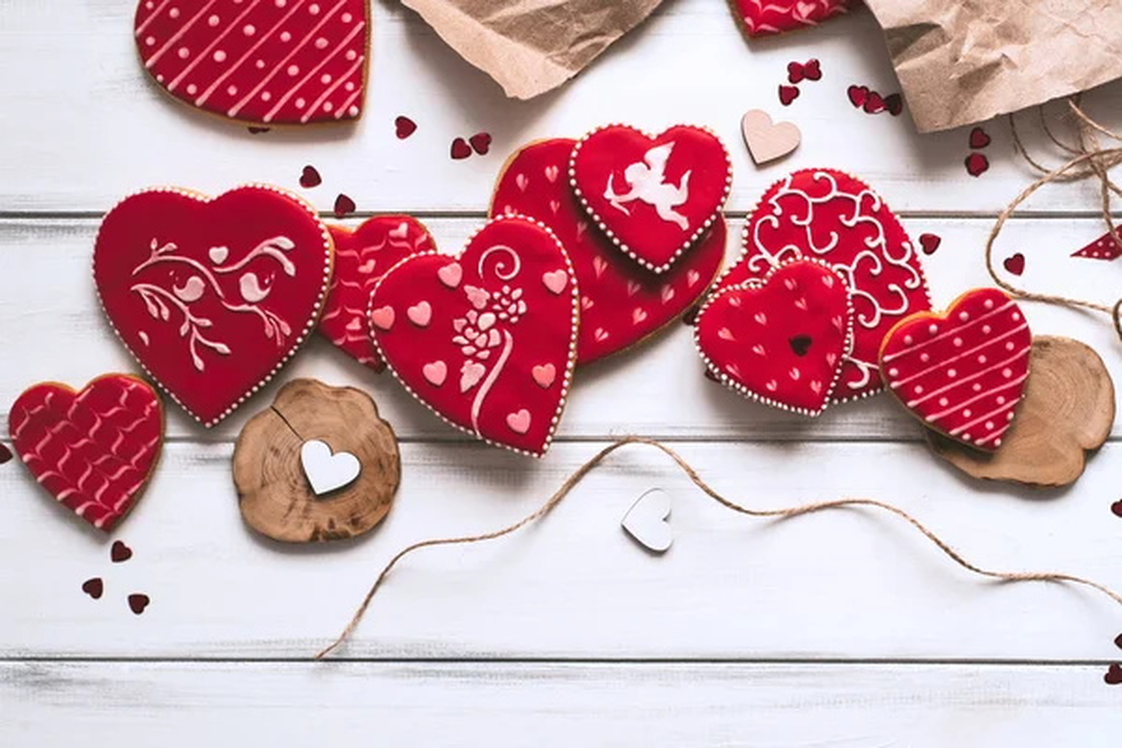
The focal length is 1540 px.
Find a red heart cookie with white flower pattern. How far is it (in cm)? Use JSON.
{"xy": [212, 288], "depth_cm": 62.4}
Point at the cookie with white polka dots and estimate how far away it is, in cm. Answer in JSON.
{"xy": [962, 367], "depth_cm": 62.0}
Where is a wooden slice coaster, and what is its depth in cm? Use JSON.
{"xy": [1046, 421], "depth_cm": 63.1}
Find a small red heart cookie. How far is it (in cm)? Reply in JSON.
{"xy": [485, 331], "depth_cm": 61.6}
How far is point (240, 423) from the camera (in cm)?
63.7
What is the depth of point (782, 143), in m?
0.63
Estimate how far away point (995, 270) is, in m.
0.64
